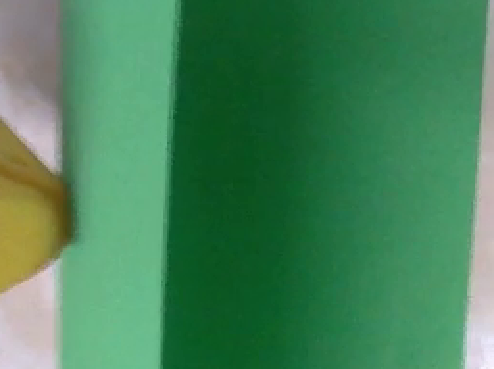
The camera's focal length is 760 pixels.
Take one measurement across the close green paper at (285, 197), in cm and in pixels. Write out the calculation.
Physical size ≈ 8.3 cm
Edge pixels: (71, 183), (472, 210)
Apparent size = √((472 - 71)² + (210 - 183)²) = 402 px
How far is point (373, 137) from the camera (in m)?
0.164
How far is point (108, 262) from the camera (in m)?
0.146
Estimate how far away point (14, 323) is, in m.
0.270
